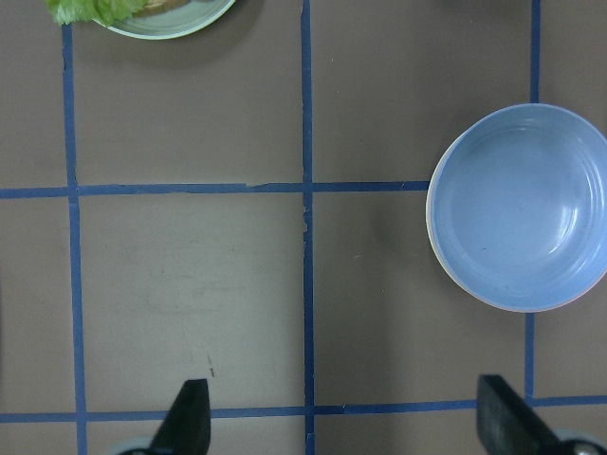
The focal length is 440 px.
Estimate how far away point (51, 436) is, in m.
0.47
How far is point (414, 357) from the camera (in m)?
0.48
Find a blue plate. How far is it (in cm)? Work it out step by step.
Pixel: (517, 220)
Opposite edges: (516, 105), (516, 310)
Size in pixels = 310 - 105 = 205 px
Real size: about 20.4 cm
Depth = focal length * real size / size in pixels = 440 * 20.4 / 205 = 43.8 cm
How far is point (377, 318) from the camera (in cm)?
47.6
